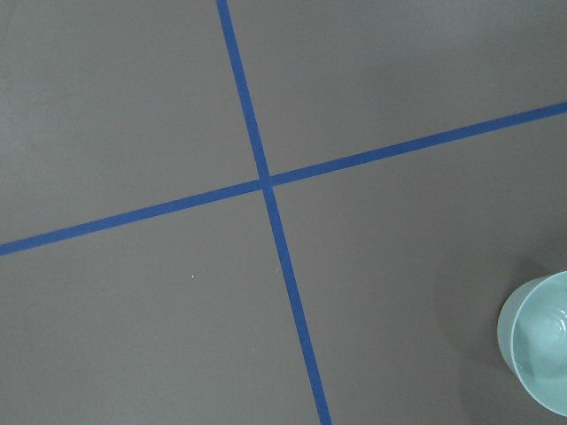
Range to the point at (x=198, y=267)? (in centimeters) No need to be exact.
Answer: 39
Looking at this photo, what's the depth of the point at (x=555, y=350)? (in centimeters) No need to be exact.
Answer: 38
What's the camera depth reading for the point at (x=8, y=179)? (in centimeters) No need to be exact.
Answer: 39
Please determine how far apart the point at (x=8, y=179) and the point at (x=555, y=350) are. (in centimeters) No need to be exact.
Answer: 54
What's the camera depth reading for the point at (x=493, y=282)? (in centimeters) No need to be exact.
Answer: 39
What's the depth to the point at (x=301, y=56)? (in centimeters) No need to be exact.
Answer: 39
